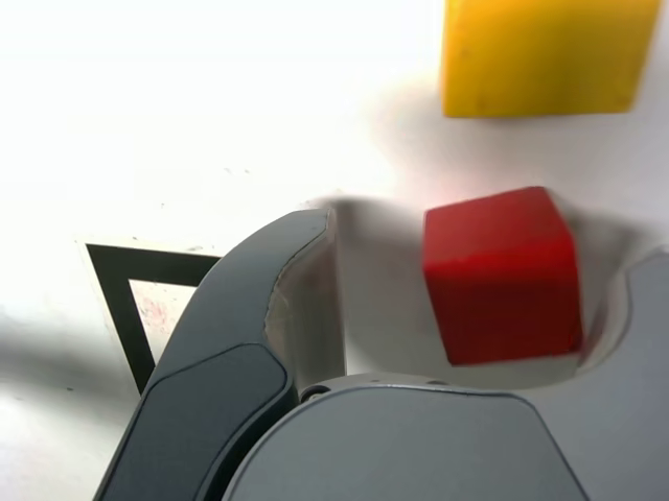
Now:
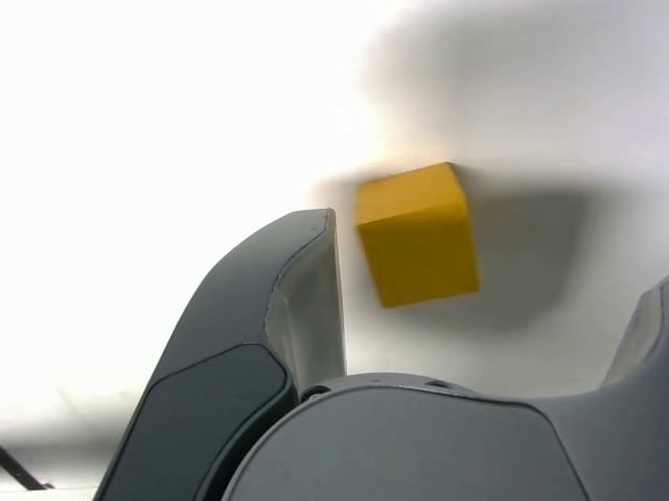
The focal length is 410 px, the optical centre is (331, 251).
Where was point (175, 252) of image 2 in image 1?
[138, 17]
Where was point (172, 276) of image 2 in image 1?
[128, 61]
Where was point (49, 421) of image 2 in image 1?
out of view
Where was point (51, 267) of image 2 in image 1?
out of view
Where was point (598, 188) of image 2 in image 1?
out of view
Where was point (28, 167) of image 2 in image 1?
out of view
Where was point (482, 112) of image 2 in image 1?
out of view
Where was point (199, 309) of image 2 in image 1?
on the gripper
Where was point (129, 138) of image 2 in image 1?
out of view
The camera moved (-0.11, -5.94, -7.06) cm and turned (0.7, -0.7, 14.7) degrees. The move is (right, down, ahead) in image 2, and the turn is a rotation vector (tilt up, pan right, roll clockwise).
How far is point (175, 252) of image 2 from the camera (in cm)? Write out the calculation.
Same point in image 1: (138, 17)
Lens distortion: small
Without the rotation = (138, 17) rotated by (-0.7, 0.7, -14.7) degrees = (94, 80)
Parallax in y = 80 - 252 = -172 px
Pixels from centre = 80 - 251 = -171 px
Depth = (focal length * move down - pixels from centre * move ahead) / parallax = (410 * (-5.94) - (-171) * (-7.06)) / (-172) = (-2435.4 - 1207.26) / (-172) = -3642.66 / (-172) = 21.2 cm
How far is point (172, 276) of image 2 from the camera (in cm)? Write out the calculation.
Same point in image 1: (128, 61)
Lens distortion: small
Without the rotation = (128, 61) rotated by (-0.7, 0.7, -14.7) degrees = (95, 125)
Parallax in y = 125 - 276 = -151 px
Pixels from centre = 125 - 251 = -126 px
Depth = (focal length * move down - pixels from centre * move ahead) / parallax = (410 * (-5.94) - (-126) * (-7.06)) / (-151) = (-2435.4 - 889.56) / (-151) = -3324.96 / (-151) = 22.0 cm
